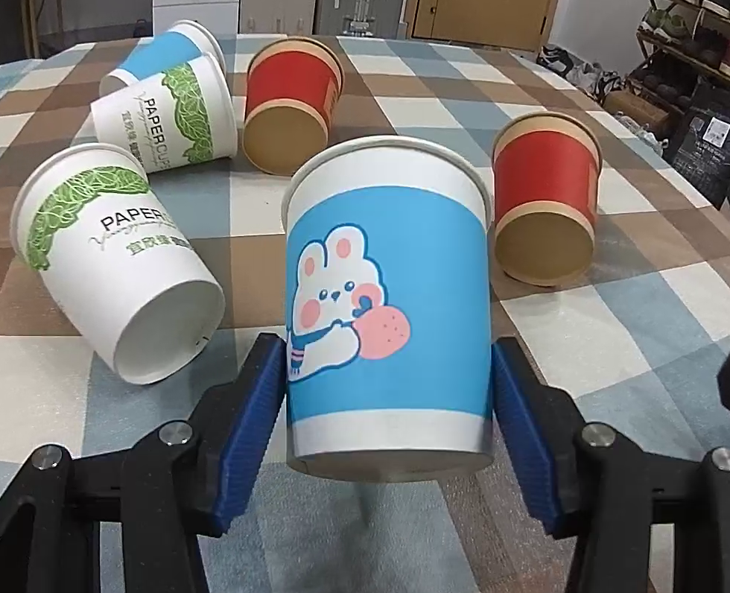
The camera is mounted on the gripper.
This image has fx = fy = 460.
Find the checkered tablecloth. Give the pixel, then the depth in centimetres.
(622, 340), 22 centimetres
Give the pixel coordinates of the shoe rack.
(719, 4)
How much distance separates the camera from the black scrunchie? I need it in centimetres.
I can't spot any black scrunchie.
